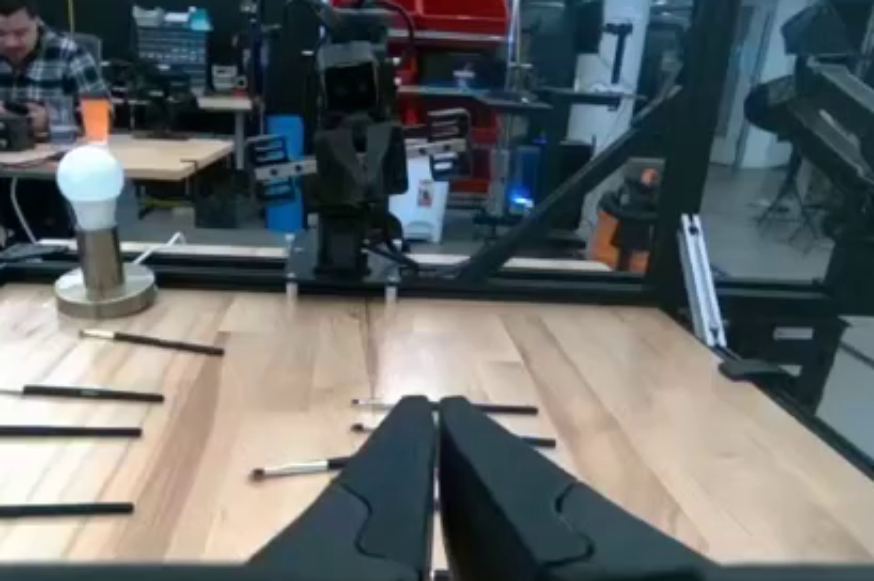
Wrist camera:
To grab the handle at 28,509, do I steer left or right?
left
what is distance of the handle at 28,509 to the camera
38.3 cm
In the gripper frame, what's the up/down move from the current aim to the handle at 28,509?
down 17.9 cm
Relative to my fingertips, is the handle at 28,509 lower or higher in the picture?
lower
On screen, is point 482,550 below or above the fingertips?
below
